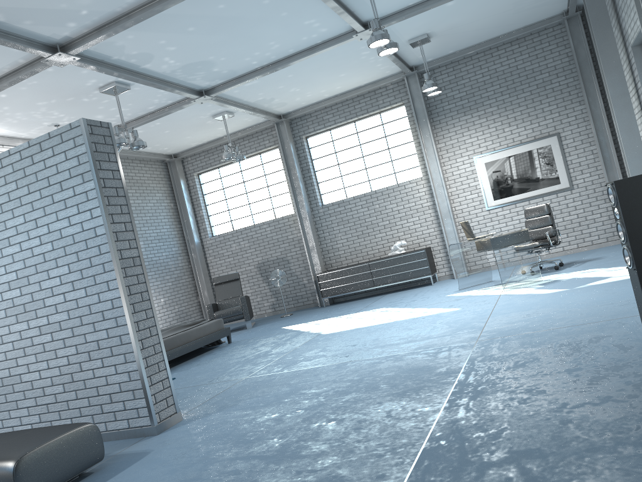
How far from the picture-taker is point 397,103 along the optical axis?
35.1 ft

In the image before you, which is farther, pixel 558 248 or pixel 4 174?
pixel 558 248

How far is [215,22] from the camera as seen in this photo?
660 centimetres

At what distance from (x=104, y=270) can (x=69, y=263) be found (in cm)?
36

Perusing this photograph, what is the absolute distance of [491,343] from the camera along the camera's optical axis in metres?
4.54

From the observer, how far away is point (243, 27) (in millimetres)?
6900

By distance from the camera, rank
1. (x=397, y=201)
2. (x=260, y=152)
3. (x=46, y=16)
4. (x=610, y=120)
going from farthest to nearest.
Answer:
1. (x=260, y=152)
2. (x=397, y=201)
3. (x=610, y=120)
4. (x=46, y=16)

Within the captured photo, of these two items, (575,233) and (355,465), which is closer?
(355,465)

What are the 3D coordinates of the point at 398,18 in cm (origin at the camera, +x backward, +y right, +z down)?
(-755, 105, -302)

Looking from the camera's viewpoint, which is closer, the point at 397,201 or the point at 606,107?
the point at 606,107

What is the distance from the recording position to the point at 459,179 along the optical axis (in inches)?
408

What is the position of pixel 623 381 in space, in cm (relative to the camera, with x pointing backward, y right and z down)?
(-295, 160, 75)

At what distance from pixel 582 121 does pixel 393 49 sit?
4.72m

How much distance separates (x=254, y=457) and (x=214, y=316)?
744 centimetres

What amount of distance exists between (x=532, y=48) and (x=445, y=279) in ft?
14.4

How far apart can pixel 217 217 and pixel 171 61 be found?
221 inches

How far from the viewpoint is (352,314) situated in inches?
347

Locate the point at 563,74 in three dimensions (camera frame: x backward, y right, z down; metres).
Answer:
(-9.58, 4.18, -2.86)

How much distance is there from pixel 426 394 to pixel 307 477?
116cm

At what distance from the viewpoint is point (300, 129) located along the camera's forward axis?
11522 mm

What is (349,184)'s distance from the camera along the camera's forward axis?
11404 millimetres

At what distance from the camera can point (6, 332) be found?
4.78 meters

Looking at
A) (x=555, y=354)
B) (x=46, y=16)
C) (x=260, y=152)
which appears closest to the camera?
(x=555, y=354)
